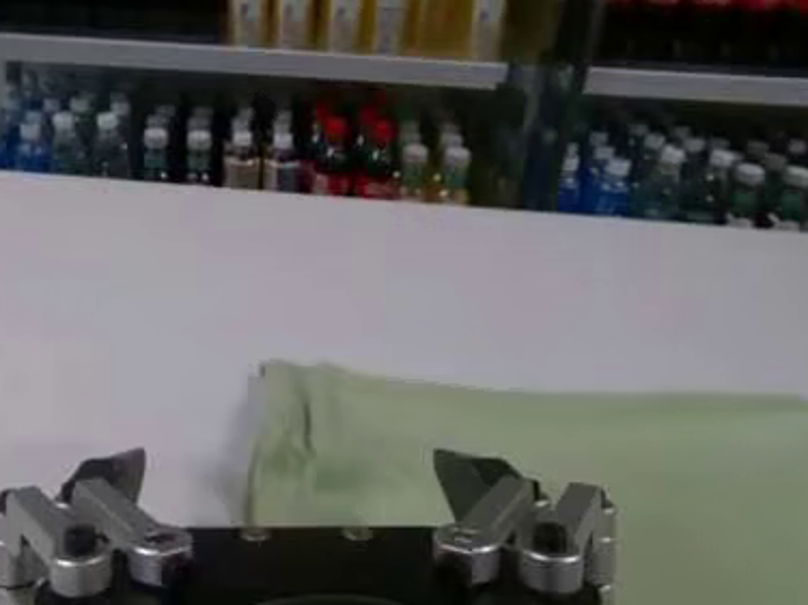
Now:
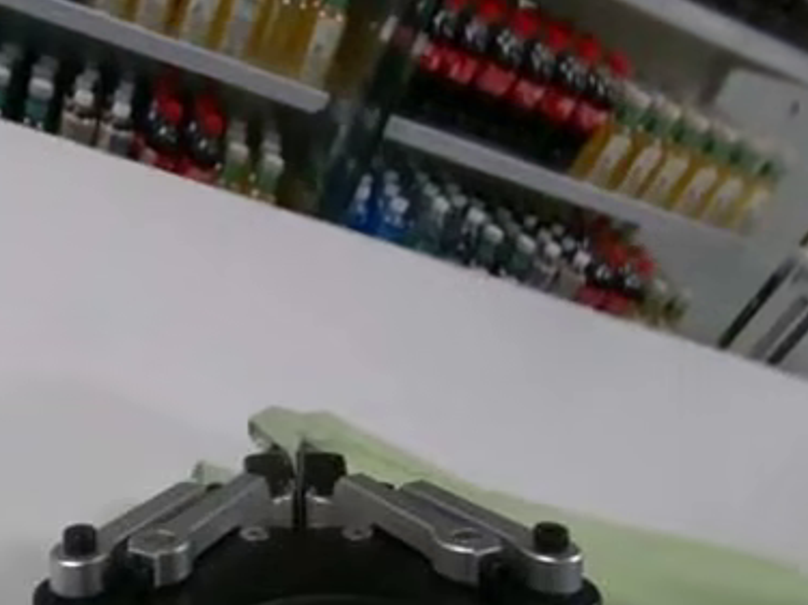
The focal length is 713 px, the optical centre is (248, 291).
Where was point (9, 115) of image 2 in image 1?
[171, 174]
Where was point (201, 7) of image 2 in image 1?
[343, 11]
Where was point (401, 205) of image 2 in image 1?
[621, 167]
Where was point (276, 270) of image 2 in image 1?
[499, 293]
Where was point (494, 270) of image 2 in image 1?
[760, 218]
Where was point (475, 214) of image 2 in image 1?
[719, 155]
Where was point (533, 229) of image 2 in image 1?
[805, 156]
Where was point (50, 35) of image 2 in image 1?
[200, 85]
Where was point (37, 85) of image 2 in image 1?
[195, 137]
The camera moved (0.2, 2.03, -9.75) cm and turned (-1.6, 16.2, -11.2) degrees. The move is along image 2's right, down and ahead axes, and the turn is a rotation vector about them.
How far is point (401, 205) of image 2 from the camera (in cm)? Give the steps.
Match in image 1: (621, 167)
Lens distortion: small
Without the rotation = (621, 167) rotated by (1.6, -16.2, 11.2) degrees = (410, 209)
Shift in x = 410 - 401 = 9 px, too small to triangulate
Estimated depth: about 140.6 cm
